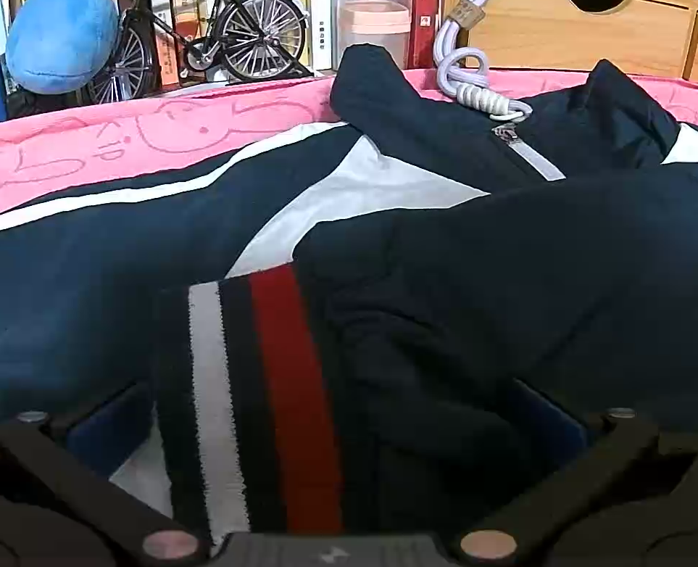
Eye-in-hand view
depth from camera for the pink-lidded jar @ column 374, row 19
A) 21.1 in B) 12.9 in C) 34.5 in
B
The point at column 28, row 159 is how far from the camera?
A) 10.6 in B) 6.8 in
A
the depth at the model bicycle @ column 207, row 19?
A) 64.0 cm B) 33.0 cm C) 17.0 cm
B
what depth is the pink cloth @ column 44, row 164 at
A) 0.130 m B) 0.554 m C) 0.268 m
C
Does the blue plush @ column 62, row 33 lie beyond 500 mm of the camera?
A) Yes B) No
B
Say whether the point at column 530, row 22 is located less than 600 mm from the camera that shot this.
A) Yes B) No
A
